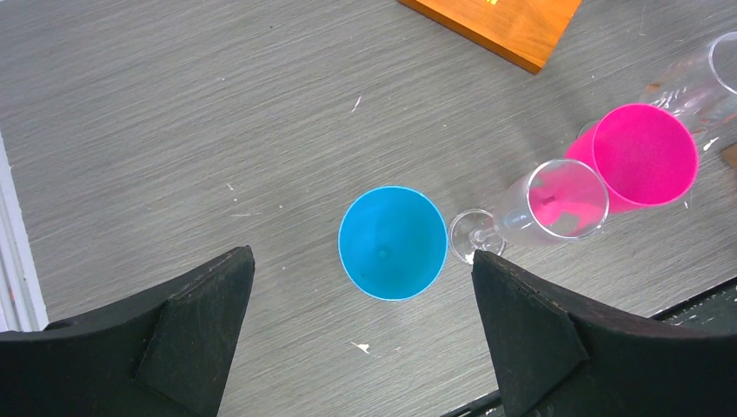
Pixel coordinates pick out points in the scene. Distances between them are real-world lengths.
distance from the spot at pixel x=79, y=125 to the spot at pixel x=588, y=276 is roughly sixty-five centimetres
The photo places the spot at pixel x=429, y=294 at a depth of forty-three centimetres.
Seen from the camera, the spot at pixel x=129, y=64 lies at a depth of forty-nine centimetres.
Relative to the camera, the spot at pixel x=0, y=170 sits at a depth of forty-six centimetres.
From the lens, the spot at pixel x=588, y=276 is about forty-four centimetres away.
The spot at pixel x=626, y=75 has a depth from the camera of forty-nine centimetres.
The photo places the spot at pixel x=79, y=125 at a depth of forty-seven centimetres.
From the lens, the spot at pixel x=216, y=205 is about forty-five centimetres away.
